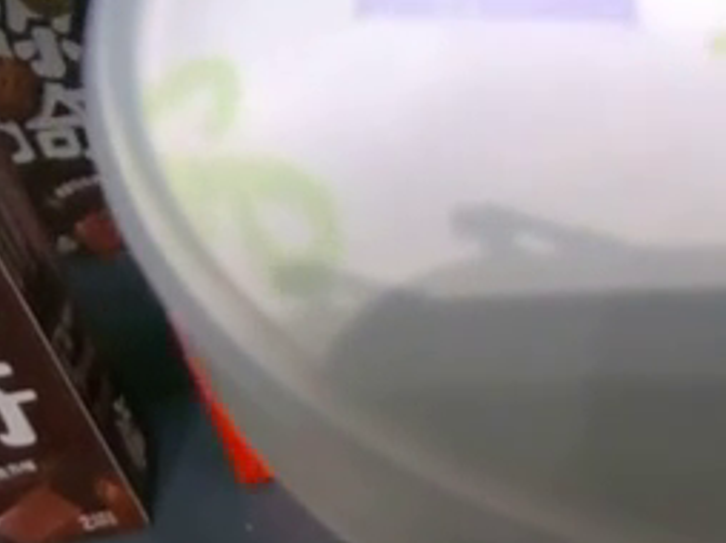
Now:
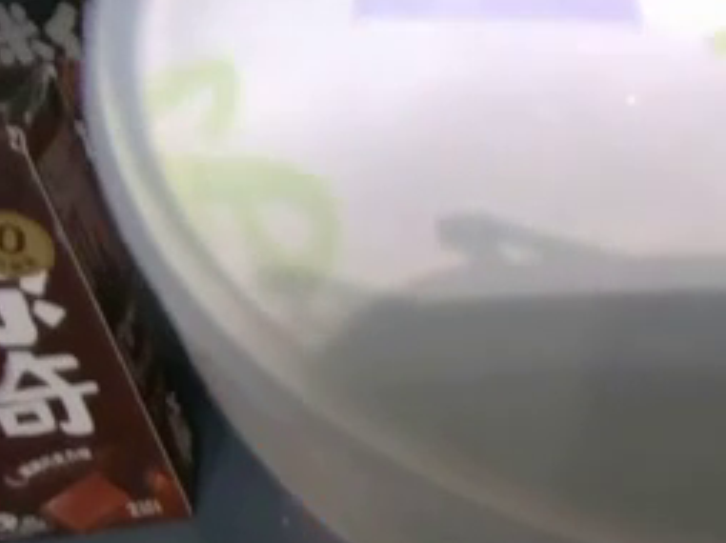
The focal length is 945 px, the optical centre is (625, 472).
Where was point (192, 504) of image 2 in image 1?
[149, 513]
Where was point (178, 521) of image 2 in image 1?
[136, 532]
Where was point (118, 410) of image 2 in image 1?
[60, 418]
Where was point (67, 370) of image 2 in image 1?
[0, 378]
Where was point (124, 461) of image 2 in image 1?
[72, 472]
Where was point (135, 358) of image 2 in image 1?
[74, 363]
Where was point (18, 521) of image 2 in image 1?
out of view
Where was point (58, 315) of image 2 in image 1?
out of view
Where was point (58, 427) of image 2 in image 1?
out of view
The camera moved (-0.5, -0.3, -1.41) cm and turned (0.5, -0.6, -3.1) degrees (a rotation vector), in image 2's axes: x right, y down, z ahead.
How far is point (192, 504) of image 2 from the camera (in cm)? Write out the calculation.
Same point in image 1: (149, 513)
Lens distortion: small
Corrected for the turn = (149, 513) rotated by (-0.5, 0.6, 3.1) degrees = (159, 496)
Shift in x = 159 - 192 = -33 px
Pixels from centre = 159 - 625 = -466 px
Depth = (focal length * move right - pixels from centre * move ahead) / shift = (945 * (-0.5) - (-466) * (-1.41)) / (-33) = (-472.5 - 657.06) / (-33) = -1129.56 / (-33) = 34.2 cm
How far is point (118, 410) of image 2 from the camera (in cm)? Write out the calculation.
Same point in image 1: (60, 418)
Lens distortion: small
Corrected for the turn = (60, 418) rotated by (-0.5, 0.6, 3.1) degrees = (77, 397)
Shift in x = 77 - 118 = -41 px
Pixels from centre = 77 - 625 = -548 px
Depth = (focal length * move right - pixels from centre * move ahead) / shift = (945 * (-0.5) - (-548) * (-1.41)) / (-41) = (-472.5 - 772.68) / (-41) = -1245.18 / (-41) = 30.4 cm
